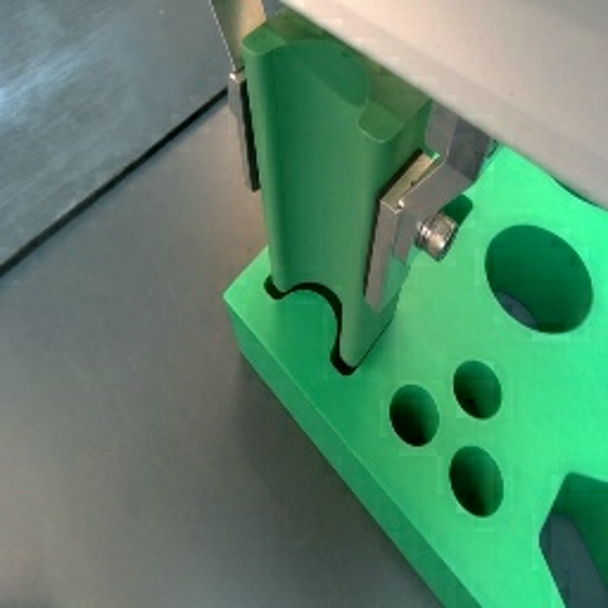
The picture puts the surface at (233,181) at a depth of 30cm.
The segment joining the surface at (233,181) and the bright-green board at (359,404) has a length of 19cm.
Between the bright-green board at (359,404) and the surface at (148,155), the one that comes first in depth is the bright-green board at (359,404).
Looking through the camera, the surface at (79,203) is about 30cm away.
